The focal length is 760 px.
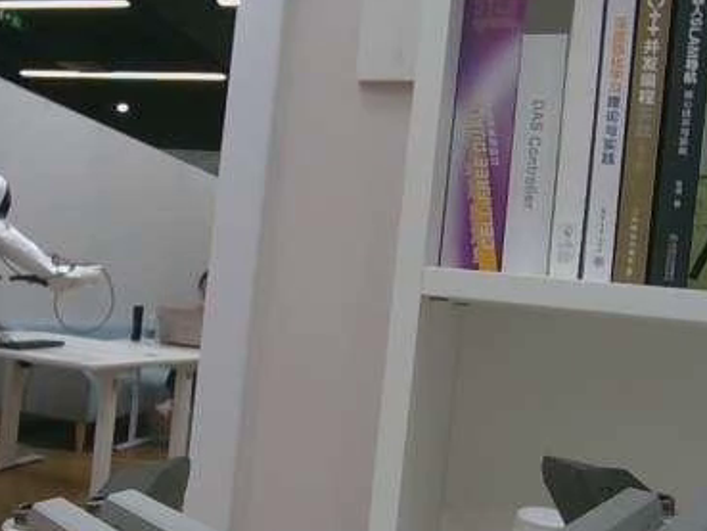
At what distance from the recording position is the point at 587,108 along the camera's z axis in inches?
20.02

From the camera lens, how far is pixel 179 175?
5871 millimetres

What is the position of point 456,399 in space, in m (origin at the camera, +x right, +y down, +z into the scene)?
(0.094, 0.124, 0.694)

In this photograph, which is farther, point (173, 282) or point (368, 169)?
point (173, 282)

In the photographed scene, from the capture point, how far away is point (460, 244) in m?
0.528

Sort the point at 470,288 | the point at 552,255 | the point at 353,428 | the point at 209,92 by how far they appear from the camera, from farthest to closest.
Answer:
the point at 209,92, the point at 353,428, the point at 552,255, the point at 470,288

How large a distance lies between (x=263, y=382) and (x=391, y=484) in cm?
30.8

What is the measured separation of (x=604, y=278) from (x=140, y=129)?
20.561 ft

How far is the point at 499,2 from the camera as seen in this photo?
1.752 feet

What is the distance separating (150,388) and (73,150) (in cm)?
157.8

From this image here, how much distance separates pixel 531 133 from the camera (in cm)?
52.1

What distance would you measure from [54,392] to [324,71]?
388.2cm

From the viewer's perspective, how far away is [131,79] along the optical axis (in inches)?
251.21

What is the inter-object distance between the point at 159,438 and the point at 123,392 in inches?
17.03

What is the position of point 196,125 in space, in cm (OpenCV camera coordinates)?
(-130.2, -114.8, 622.3)

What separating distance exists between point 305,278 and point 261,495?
22.1 cm

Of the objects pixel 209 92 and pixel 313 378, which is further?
pixel 209 92

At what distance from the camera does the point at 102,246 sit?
4990 millimetres

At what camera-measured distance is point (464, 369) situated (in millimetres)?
695

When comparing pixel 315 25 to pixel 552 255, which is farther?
pixel 315 25

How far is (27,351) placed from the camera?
116.58 inches

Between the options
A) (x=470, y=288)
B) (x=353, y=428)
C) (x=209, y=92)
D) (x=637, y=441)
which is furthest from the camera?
(x=209, y=92)

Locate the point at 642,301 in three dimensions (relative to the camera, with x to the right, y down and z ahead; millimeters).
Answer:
(166, 21, 440)
